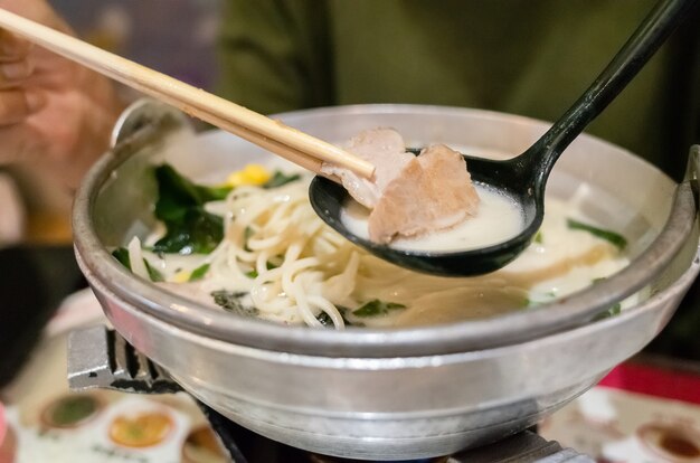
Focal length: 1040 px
Estimate how far from the lens the pot rim near x=372, y=337 is. Tell me briefly.
Answer:
About 294mm.
Determine whether the pork slice near x=425, y=197 is positioned at a distance of less than 700mm from the camera. Write 1 for yes and 0 for no.
Answer:
1
In this image, which is closer: the surface at x=271, y=248 or the surface at x=491, y=144? Tell me briefly.
Answer:
The surface at x=271, y=248.
